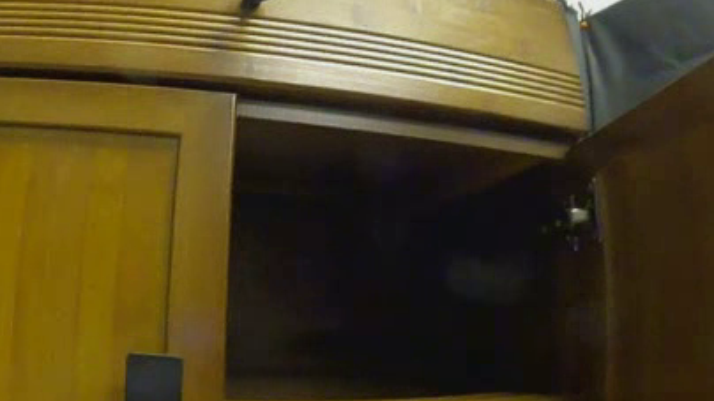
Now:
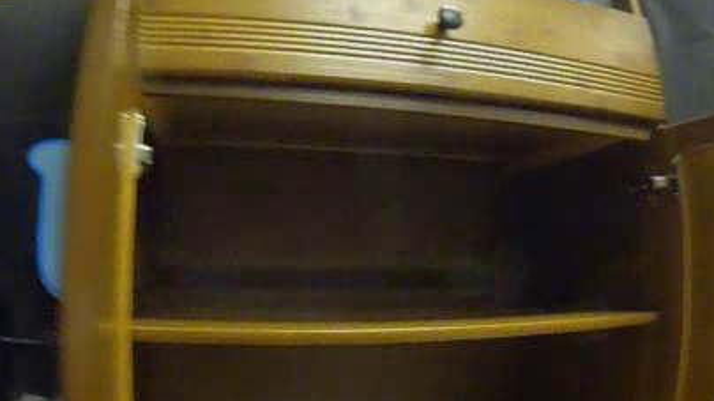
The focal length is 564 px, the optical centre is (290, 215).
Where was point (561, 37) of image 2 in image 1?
[438, 22]
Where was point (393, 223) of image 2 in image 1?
[255, 273]
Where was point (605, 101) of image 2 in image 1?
[497, 103]
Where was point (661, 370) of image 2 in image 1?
out of view
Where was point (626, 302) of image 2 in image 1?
[537, 385]
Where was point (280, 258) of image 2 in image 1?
hidden
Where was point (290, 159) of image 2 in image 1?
hidden
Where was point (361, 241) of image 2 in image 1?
hidden
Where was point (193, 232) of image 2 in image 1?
hidden
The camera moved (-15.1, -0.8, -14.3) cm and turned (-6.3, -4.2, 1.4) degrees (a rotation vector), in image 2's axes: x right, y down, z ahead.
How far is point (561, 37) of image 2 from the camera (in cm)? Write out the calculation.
In image 1: (438, 22)
Lens distortion: too large to triangulate
Depth ≈ 52.4 cm
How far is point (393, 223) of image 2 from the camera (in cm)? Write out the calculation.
In image 1: (255, 273)
Lens distortion: too large to triangulate
Depth ≈ 88.0 cm
